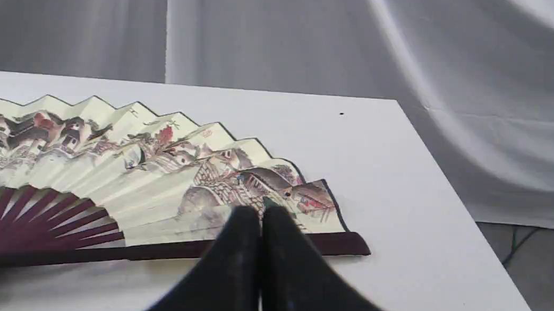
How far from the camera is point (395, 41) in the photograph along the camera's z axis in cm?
140.2

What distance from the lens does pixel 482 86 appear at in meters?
1.485

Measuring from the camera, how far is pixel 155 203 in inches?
16.87

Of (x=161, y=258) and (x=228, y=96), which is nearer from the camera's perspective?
(x=161, y=258)

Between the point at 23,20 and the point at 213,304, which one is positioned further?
the point at 23,20

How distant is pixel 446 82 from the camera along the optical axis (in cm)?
147.1

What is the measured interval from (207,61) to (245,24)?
6.19 inches

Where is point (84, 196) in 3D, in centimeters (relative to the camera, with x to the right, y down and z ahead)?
(-17.0, 3.6, 42.7)

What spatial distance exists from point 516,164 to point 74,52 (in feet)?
4.736

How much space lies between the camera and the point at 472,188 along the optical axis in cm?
167.2

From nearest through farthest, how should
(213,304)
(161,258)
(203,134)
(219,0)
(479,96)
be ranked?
(213,304) → (161,258) → (203,134) → (219,0) → (479,96)

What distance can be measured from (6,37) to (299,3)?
2.824 feet

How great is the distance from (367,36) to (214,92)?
834 millimetres

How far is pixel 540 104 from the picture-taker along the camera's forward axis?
60.29 inches

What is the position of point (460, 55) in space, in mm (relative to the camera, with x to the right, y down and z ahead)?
(538, -295, 1434)

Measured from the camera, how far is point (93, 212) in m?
0.407

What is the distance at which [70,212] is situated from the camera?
0.404m

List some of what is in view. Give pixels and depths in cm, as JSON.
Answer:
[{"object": "fan", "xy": [74, 172], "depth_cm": 45.8}]
